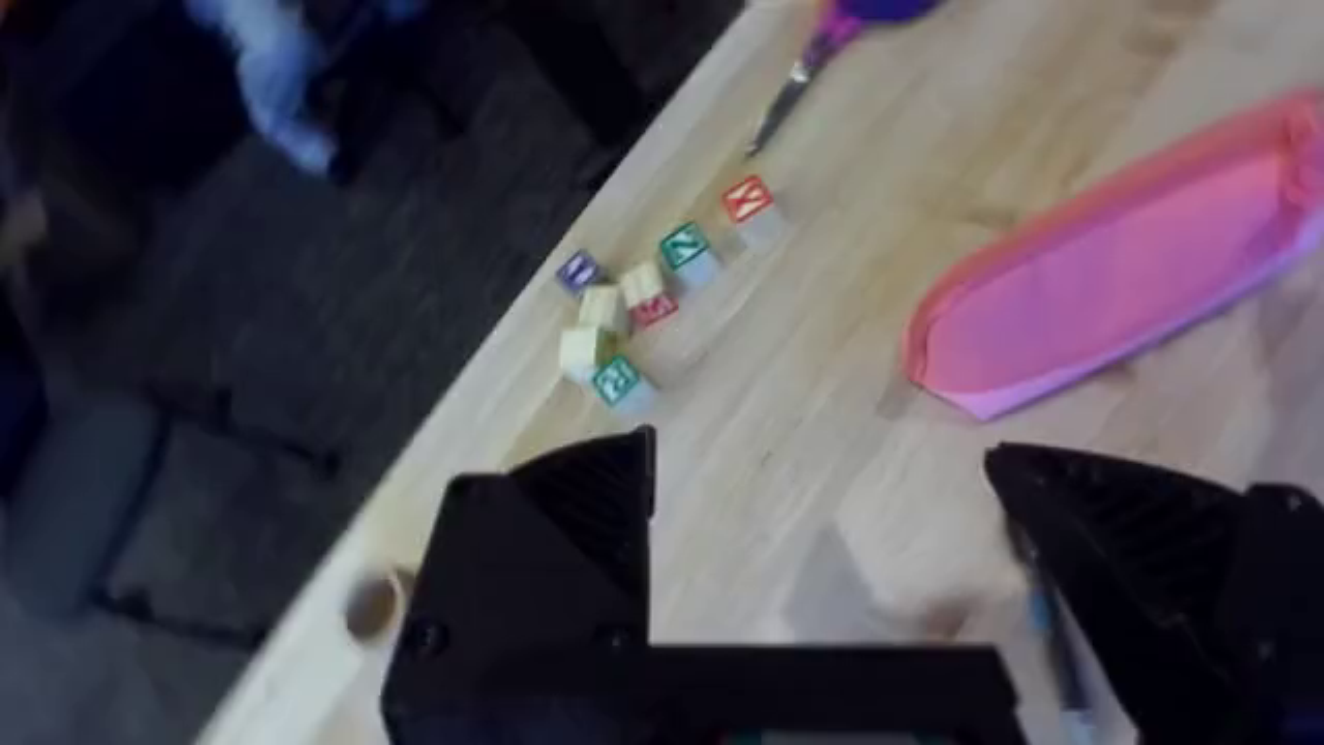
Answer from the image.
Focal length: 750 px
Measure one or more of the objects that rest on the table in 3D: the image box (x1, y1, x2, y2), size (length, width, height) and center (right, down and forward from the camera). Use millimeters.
1. wooden letter block: [592, 356, 656, 414]; [32, 29, 33]; [-23, 13, 532] mm
2. wooden letter block: [722, 176, 786, 248]; [33, 31, 32]; [67, -112, 537] mm
3. wooden letter block: [660, 221, 720, 292]; [33, 31, 32]; [23, -81, 547] mm
4. wooden letter block: [621, 261, 679, 327]; [32, 31, 32]; [-7, -55, 552] mm
5. wooden letter block: [579, 286, 629, 335]; [33, 32, 33]; [-38, -42, 561] mm

